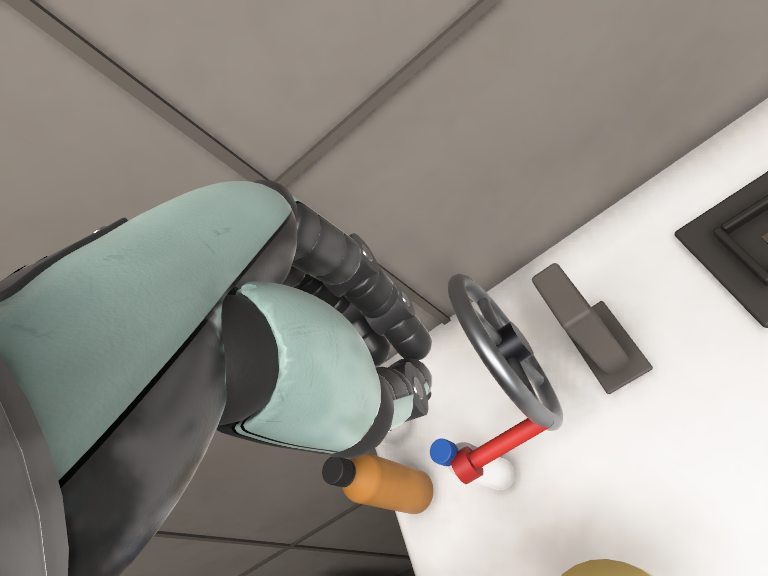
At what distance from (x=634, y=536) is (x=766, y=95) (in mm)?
463

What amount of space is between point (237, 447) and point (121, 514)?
75.0cm

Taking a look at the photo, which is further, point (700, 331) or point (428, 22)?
point (700, 331)

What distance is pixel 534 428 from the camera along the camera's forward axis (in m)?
0.450

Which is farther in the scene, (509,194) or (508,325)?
(509,194)

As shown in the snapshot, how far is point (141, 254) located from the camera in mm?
82

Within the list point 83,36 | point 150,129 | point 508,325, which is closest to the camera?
point 83,36

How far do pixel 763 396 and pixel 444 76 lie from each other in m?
0.382

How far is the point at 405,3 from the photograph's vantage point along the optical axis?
0.388m

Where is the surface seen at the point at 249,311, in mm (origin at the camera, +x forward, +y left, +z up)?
(91, 22, -4)

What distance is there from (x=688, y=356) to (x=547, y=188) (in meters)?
0.212

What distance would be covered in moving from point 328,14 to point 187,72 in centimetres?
10.5

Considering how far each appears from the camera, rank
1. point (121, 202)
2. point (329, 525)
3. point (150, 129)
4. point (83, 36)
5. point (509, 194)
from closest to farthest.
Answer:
point (83, 36) < point (150, 129) < point (121, 202) < point (509, 194) < point (329, 525)

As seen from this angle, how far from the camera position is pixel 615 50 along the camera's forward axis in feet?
1.543

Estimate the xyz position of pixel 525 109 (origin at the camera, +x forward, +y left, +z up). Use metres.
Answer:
(0.487, -0.126, 0.159)

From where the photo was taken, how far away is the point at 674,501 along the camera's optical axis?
47.2 cm

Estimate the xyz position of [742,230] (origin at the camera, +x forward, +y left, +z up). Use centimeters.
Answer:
(52.4, -34.4, 5.5)

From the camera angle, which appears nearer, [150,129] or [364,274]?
[364,274]

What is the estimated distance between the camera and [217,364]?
80 mm

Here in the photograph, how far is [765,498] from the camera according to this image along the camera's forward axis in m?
0.438

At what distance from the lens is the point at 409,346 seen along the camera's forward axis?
7.69 inches

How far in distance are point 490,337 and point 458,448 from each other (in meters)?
0.121

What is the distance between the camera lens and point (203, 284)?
0.085m
